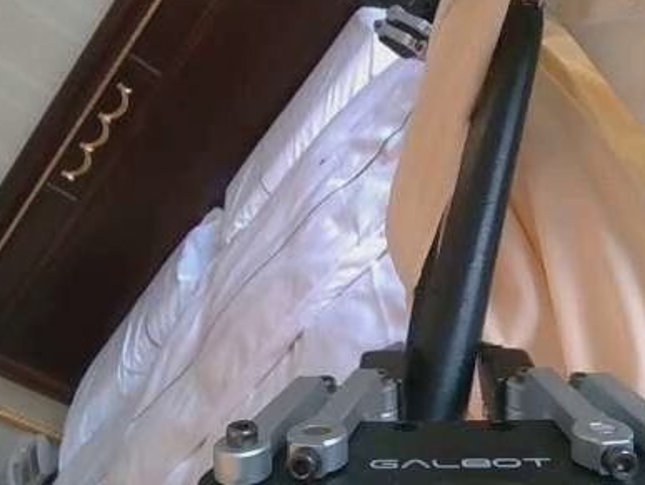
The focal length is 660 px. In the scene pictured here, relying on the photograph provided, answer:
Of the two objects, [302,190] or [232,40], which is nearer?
[302,190]

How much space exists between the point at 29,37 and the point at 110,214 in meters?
0.552

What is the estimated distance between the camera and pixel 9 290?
88.46 inches

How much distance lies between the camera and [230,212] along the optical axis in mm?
1746

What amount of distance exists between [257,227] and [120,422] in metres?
0.593

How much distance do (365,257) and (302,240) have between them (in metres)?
0.187

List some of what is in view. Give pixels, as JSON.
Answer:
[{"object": "hanger", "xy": [480, 180]}]

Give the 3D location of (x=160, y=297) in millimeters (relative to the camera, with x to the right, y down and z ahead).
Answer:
(-449, 153, 1930)

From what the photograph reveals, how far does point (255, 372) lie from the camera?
1.060 m

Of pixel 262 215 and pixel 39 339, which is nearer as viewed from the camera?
pixel 262 215

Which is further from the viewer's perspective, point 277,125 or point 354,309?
point 277,125

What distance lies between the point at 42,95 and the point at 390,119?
4.305 feet

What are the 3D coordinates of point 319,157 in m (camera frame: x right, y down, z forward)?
(-0.004, -0.156, 1.205)

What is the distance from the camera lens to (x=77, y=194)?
6.844ft

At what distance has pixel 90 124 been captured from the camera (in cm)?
198.1

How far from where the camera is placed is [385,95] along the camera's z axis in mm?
1122

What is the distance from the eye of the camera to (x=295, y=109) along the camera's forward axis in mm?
1708

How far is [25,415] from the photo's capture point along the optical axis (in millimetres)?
2515
